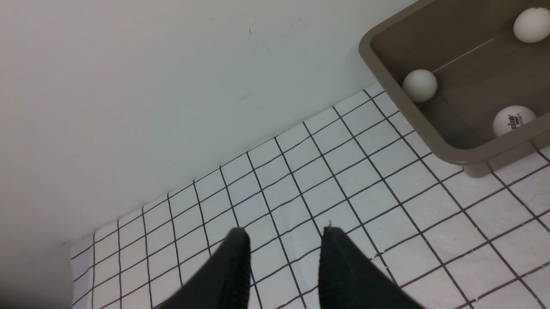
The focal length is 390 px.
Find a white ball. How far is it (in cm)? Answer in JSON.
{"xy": [421, 82], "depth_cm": 47.0}
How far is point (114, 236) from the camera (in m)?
0.604
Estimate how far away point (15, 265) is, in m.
0.649
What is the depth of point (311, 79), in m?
0.523
